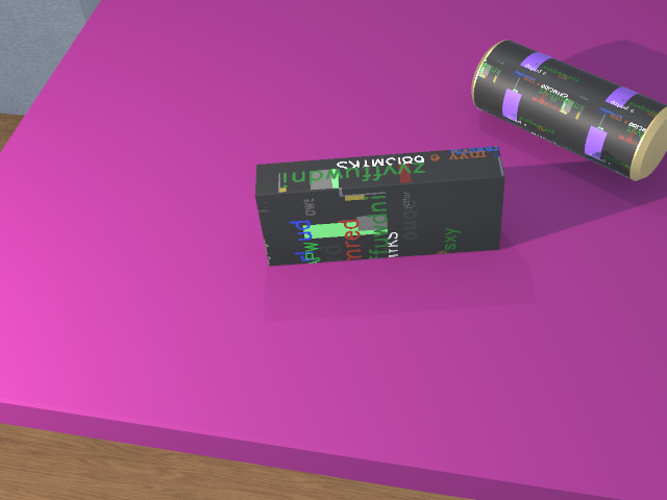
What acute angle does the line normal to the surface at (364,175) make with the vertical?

approximately 0°

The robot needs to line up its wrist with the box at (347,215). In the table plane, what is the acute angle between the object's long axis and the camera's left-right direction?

approximately 2°

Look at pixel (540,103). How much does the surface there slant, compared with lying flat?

approximately 59°

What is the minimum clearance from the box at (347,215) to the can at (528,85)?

approximately 7.1 cm

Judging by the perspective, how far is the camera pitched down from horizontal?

approximately 48°

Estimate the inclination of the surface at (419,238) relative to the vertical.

approximately 0°

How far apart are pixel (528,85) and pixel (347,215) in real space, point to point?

approximately 16.6 cm

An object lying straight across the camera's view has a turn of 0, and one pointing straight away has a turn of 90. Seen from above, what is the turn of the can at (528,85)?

approximately 42°

